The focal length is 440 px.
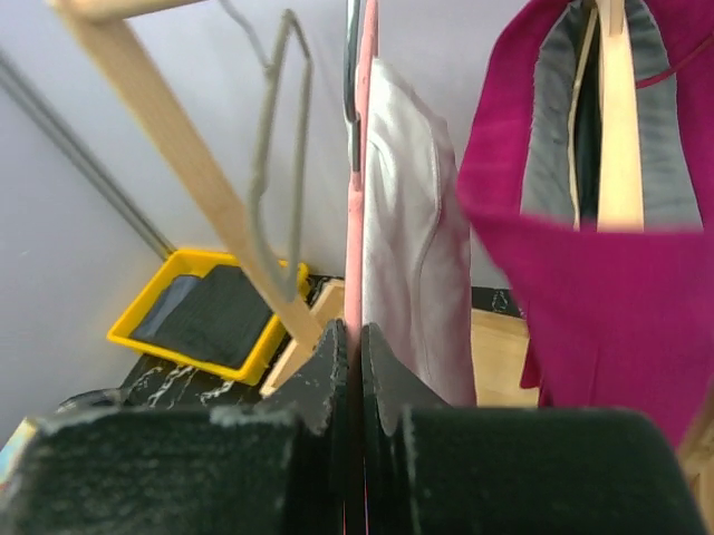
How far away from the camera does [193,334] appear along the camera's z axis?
805 mm

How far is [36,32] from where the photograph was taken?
622 mm

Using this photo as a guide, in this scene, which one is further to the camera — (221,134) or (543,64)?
(221,134)

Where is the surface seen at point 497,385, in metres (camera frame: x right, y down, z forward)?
(0.192, 0.160, 0.617)

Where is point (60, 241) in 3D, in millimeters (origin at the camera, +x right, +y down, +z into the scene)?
(-557, -57, 800)

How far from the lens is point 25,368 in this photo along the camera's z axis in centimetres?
76.3

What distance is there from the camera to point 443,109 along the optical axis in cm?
50.9

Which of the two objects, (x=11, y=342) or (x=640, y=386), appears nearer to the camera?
(x=640, y=386)

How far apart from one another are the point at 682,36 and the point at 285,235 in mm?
650

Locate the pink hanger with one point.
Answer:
(355,201)

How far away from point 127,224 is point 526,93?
871mm

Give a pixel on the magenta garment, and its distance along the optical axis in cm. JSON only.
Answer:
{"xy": [580, 301], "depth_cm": 14.9}

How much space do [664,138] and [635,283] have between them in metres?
0.180

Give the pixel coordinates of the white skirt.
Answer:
[413, 223]

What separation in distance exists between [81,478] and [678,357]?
0.162m

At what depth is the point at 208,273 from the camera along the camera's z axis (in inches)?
36.00

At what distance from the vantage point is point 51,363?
80.1cm

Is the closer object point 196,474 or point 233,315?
point 196,474

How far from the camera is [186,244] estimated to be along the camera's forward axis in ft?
3.173

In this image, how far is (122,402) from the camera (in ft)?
2.322
